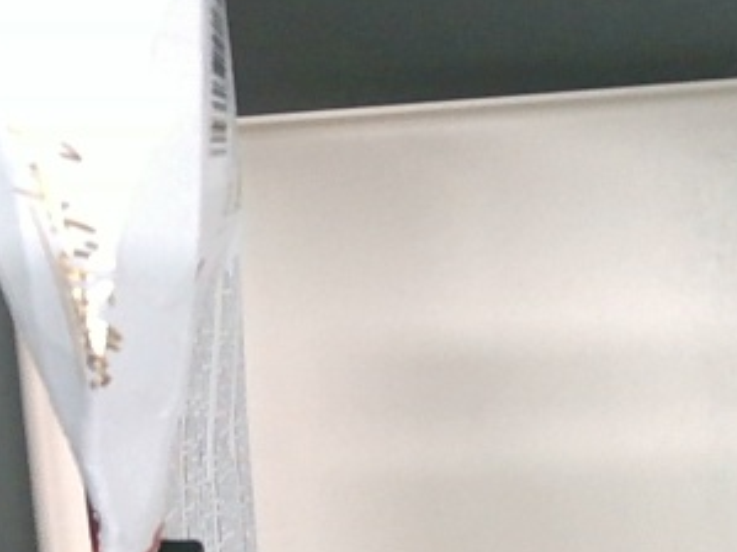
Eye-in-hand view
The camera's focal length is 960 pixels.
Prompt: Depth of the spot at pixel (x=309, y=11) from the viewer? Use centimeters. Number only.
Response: 39.7

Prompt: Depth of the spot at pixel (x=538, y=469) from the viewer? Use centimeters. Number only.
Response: 43.5

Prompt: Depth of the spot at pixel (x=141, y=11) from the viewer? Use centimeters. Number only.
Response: 12.2

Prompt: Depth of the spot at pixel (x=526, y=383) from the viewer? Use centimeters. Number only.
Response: 43.1

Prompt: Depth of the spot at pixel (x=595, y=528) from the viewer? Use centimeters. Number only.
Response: 44.4

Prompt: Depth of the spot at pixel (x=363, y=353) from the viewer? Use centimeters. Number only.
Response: 41.1

